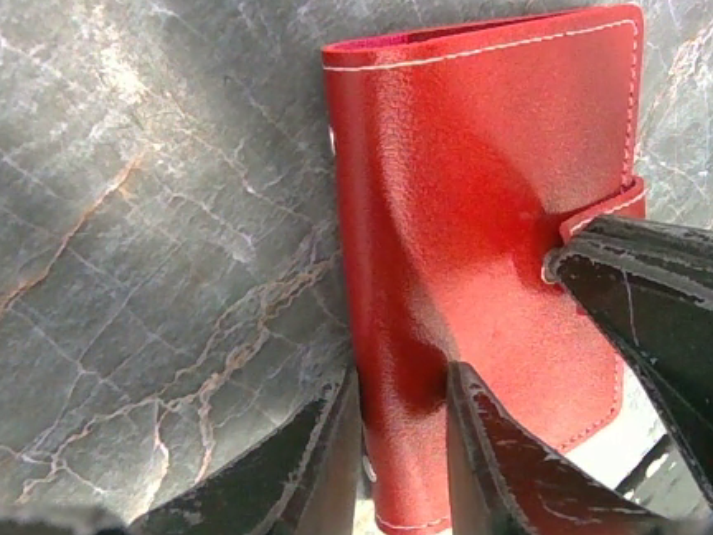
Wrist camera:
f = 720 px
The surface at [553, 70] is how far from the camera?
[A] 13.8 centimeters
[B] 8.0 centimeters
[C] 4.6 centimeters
[A] 13.8 centimeters

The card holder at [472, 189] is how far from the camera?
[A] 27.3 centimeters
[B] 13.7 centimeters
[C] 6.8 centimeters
[B] 13.7 centimeters

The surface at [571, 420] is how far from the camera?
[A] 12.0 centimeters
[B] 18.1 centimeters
[B] 18.1 centimeters

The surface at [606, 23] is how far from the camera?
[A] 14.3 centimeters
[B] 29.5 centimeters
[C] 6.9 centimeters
[A] 14.3 centimeters

